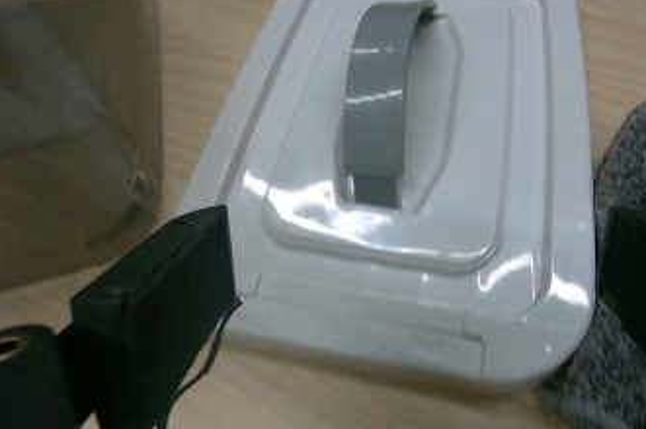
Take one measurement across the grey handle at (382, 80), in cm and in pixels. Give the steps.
Actual size ≈ 8.6 cm
Opposite edges: (362, 201), (395, 5)
Size in pixels = √((395 − 362)² + (201 − 5)²) = 199 px
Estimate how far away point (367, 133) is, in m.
0.164
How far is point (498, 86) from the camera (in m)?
0.208
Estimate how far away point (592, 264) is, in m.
0.156
